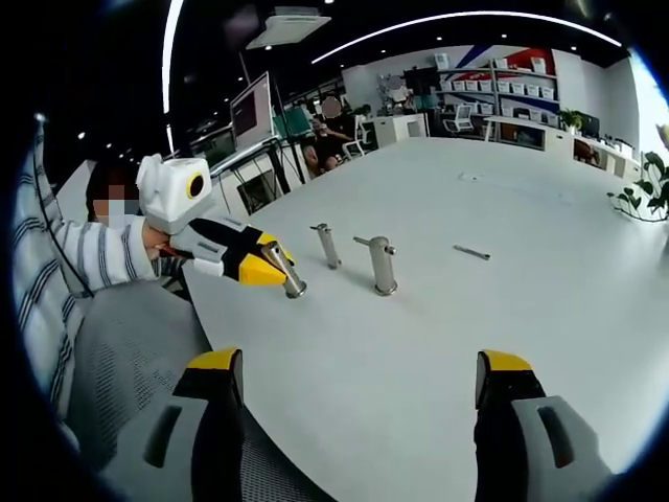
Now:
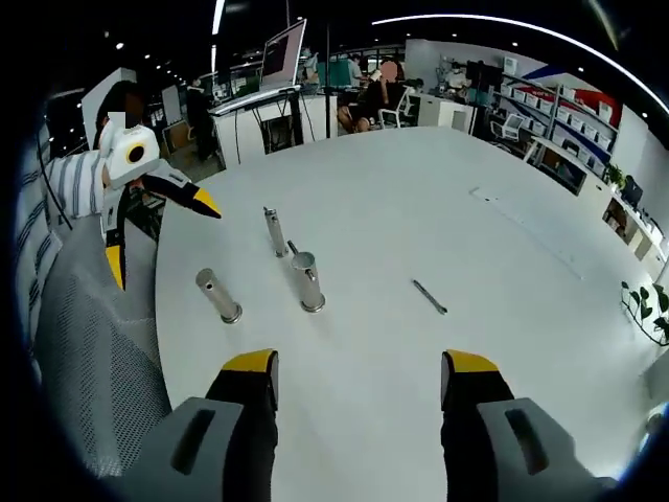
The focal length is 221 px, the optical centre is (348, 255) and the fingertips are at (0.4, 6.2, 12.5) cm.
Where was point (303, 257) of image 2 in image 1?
[375, 240]
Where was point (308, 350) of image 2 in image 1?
[402, 322]
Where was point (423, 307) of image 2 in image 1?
[471, 261]
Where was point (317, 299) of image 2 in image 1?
[390, 283]
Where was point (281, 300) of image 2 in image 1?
[356, 296]
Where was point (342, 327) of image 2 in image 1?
[420, 296]
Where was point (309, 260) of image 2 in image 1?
[382, 240]
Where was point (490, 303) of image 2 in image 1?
[516, 241]
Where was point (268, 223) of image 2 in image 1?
[320, 236]
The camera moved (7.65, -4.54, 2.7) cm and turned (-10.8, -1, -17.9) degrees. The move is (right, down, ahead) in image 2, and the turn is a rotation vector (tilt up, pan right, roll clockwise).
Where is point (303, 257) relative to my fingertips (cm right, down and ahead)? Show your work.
Match in image 1: (375, 240)
Lens distortion: small
Corrected for the turn = (375, 240) rotated by (10.8, 1, 17.9) degrees = (390, 208)
Disparity in x = 390 - 303 = 87 px
Pixels from centre = 390 - 348 = 42 px
Depth = (focal length × move right - pixels from centre × move ahead) / disparity = (221 × 7.65 - 42 × 2.7) / 87 = (1690.65 - 113.4) / 87 = 1577.25 / 87 = 18.1 cm
Right of the camera = (x - centre x) × depth / focal length = (303 - 348) × 18.1 / 221 = -3.7 cm
Down from the camera = (y - centre y) × depth / focal length = (257 - 255) × 18.1 / 221 = 0.2 cm
From the fingertips = (right, down, depth) - fingertips = (-3.7, 0.2, 18.1) - (0.4, 6.2, 12.5) = (-4.1, -6.0, 5.6) cm
Between the fingers? no
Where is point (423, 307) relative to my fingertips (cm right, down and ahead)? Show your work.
Match in image 1: (471, 261)
Lens distortion: too large to triangulate
Depth by eye ≈ 21.6 cm
Right of the camera ≈ 7.7 cm
Down from the camera ≈ 5.4 cm
From the fingertips = (right, down, depth) - fingertips = (7.7, 5.4, 21.6) - (0.4, 6.2, 12.5) = (7.3, -0.8, 9.1) cm
Between the fingers? no
